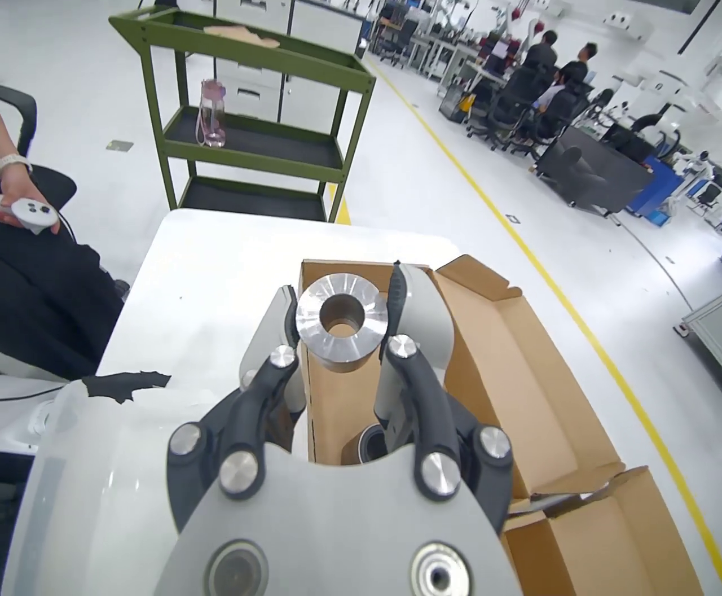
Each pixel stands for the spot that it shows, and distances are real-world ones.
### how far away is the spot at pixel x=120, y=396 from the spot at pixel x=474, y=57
4.727 m

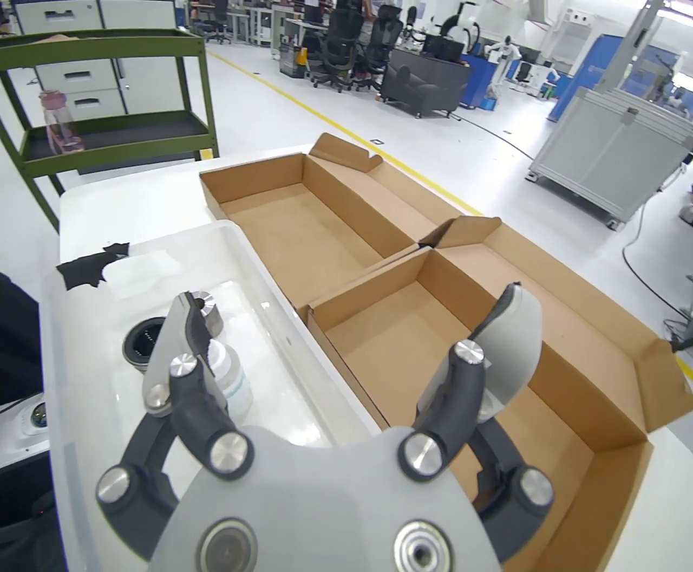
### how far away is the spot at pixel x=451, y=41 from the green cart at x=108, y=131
3.420 m

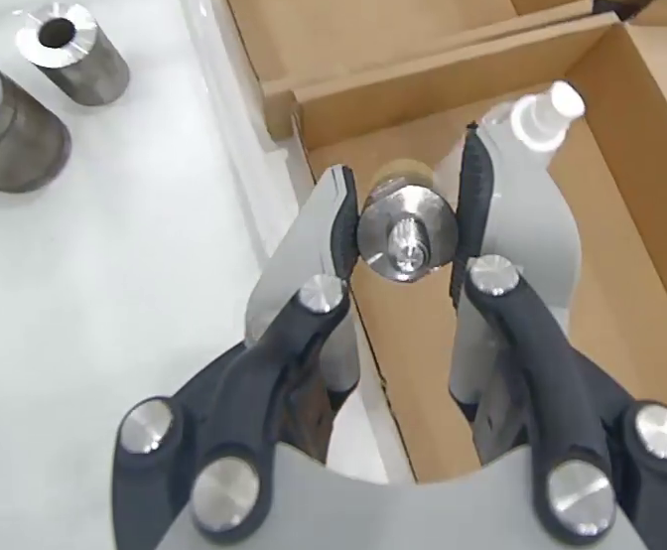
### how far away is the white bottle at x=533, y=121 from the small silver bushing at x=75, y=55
0.229 m

